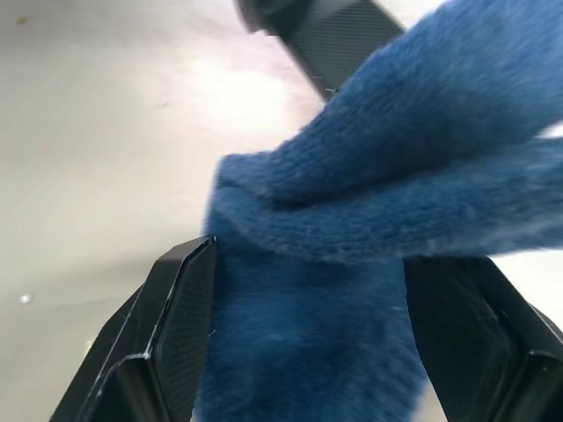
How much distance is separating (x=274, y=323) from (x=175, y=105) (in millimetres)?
110

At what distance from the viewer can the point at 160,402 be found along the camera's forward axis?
2.37 inches

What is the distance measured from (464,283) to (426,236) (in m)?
0.014

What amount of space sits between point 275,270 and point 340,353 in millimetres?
28

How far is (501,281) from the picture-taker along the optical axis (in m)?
0.065

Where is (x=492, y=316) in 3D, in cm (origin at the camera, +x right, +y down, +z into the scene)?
(3.8, 1.9, 6.0)

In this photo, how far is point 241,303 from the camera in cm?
9.5

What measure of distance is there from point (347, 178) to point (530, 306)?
0.131 ft

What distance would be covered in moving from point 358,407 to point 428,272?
4.1cm

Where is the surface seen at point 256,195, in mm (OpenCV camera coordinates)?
(-5, -3, 78)

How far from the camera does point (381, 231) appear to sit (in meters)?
0.060

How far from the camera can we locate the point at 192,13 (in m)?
0.185

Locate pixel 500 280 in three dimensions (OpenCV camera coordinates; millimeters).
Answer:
(43, 13, 66)

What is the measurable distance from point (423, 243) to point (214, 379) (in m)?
0.062

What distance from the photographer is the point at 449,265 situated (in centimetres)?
6.9

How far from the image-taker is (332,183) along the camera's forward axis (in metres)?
0.065

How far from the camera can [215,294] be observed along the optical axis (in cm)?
9.5

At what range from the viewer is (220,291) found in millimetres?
95

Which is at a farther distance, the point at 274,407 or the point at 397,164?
the point at 274,407

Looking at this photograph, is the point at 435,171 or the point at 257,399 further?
the point at 257,399

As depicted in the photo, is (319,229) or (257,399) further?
(257,399)
